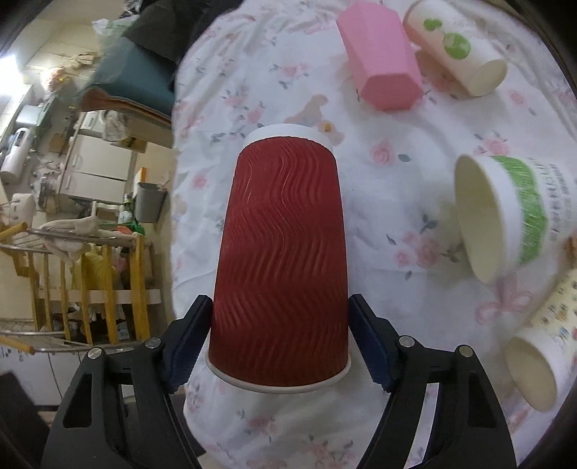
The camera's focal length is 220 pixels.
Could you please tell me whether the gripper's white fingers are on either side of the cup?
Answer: The gripper's fingers are actually black, not white, and they are on either side of the cup.
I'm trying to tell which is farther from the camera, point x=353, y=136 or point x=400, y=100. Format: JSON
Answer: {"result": "point x=353, y=136"}
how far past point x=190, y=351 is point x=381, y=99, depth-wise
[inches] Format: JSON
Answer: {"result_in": 2.2}
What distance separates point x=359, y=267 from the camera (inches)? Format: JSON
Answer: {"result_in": 6.0}
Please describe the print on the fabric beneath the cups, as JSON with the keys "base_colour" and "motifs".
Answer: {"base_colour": "white", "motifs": ["pink flowers", "teddy bears"]}
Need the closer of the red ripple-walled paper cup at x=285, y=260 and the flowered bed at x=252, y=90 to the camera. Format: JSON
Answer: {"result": "red ripple-walled paper cup"}
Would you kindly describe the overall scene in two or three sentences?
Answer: A black two-fingered gripper is positioned around a dark red cup above a pale, printed fabric surface. Several other cups lie on the fabric to the right, including a pink one and some white ones with green markings. On the left, a cluttered room is visible in the background, with a yellowish wooden rack and various household items.
